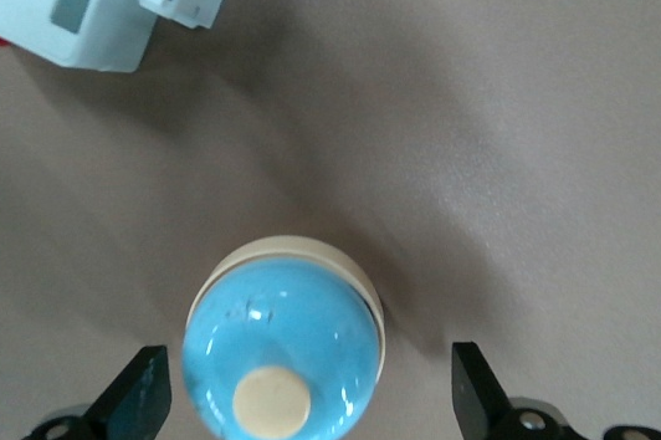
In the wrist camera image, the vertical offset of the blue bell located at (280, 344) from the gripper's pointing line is 2.1 cm up.
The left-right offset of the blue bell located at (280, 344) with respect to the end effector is 0.6 cm to the left.
